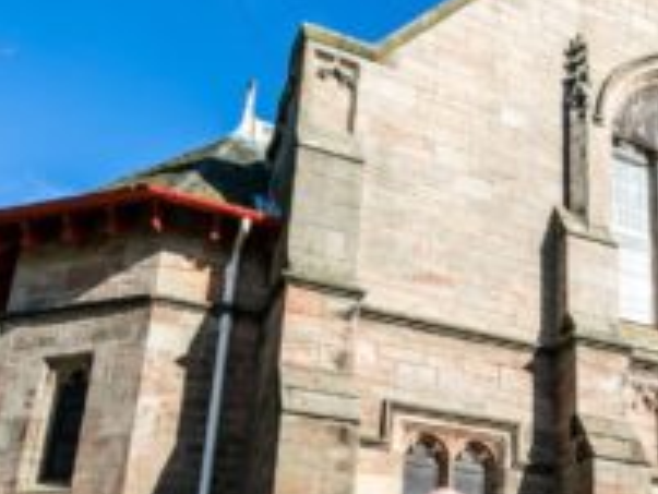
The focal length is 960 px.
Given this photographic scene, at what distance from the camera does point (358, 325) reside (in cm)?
1004

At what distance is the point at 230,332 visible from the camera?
10.8 m

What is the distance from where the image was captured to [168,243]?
442 inches

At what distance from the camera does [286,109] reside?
12332mm

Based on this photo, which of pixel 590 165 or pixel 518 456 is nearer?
pixel 518 456

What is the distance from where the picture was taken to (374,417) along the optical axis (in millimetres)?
9722

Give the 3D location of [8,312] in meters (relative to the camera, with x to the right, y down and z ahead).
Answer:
(-3.46, 0.79, 11.70)

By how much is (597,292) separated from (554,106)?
274 centimetres

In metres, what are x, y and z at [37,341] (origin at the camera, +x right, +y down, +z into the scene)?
(-3.08, 1.09, 11.35)

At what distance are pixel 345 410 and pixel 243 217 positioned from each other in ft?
9.47

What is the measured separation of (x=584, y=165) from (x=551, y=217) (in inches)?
34.9

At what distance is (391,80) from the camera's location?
38.4 ft

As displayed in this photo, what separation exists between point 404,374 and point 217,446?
6.66 feet

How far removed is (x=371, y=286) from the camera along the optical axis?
34.1 feet

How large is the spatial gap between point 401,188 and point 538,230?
171cm

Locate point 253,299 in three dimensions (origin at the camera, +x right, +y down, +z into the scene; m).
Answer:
(-0.79, 0.60, 11.11)

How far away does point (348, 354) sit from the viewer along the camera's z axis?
9692 millimetres

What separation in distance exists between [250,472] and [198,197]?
3092 millimetres

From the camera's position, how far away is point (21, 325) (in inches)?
455
